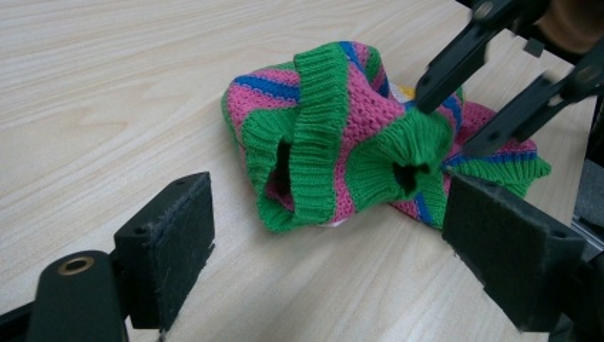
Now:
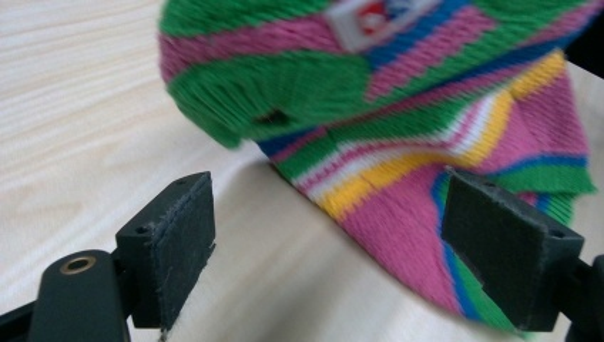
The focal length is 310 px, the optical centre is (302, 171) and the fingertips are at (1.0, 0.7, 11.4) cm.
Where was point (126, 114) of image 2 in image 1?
[159, 63]
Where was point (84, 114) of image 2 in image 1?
[126, 61]
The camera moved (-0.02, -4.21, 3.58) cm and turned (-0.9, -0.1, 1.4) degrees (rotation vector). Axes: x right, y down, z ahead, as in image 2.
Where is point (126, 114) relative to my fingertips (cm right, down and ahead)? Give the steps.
Same point in image 1: (159, 63)
Lens distortion: small
With the camera's turn undone = (159, 63) rotated by (0.9, 0.1, -1.4) degrees = (156, 61)
Disparity in y = 61 - 114 = -53 px
Pixels from centre = 61 - 171 = -110 px
Depth = (focal length * move down - pixels from centre * move ahead) / disparity = (310 * (-4.21) - (-110) * 3.58) / (-53) = (-1305.1 - (-393.8)) / (-53) = -911.3 / (-53) = 17.2 cm
Right of the camera = (x - centre x) * depth / focal length = (126 - 302) * 17.2 / 310 = -9.8 cm
Down from the camera = (y - centre y) * depth / focal length = (114 - 171) * 17.2 / 310 = -3.2 cm
Offset = (right, down, depth) - fingertips = (-9.8, -3.2, 17.2) - (1.0, 0.7, 11.4) = (-10.8, -3.9, 5.8) cm
Between the fingers? no
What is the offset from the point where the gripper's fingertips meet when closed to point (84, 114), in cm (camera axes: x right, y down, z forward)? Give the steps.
Same point in image 1: (126, 61)
Lens distortion: small
With the camera's turn undone = (126, 61) rotated by (0.9, 0.1, -1.4) degrees = (123, 60)
Disparity in y = 60 - 114 = -54 px
Pixels from centre = 60 - 171 = -111 px
Depth = (focal length * move down - pixels from centre * move ahead) / disparity = (310 * (-4.21) - (-111) * 3.58) / (-54) = (-1305.1 - (-397.38)) / (-54) = -907.72 / (-54) = 16.8 cm
Right of the camera = (x - centre x) * depth / focal length = (84 - 302) * 16.8 / 310 = -11.8 cm
Down from the camera = (y - centre y) * depth / focal length = (114 - 171) * 16.8 / 310 = -3.1 cm
Offset = (right, down, depth) - fingertips = (-11.8, -3.1, 16.8) - (1.0, 0.7, 11.4) = (-12.8, -3.8, 5.4) cm
Between the fingers? no
